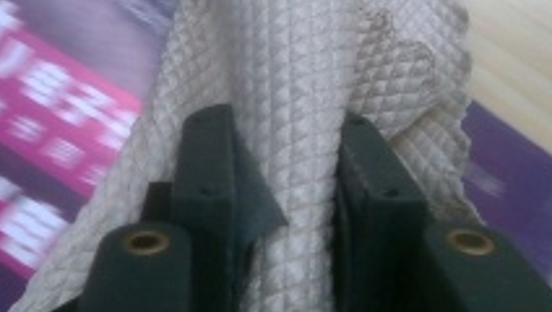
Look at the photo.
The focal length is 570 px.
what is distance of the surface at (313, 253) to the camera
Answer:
Roughly 7.7cm.
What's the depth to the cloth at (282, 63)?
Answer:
Roughly 8.2cm.
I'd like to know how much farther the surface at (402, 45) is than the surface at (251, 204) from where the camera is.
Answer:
Roughly 2.1cm.
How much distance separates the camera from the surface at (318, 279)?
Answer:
Roughly 7.7cm.
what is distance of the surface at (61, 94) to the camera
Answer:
Roughly 11.6cm.
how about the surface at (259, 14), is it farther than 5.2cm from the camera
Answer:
Yes.
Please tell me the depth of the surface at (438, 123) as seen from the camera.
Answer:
Roughly 10.2cm.
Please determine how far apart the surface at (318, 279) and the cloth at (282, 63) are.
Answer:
Roughly 3.0cm.
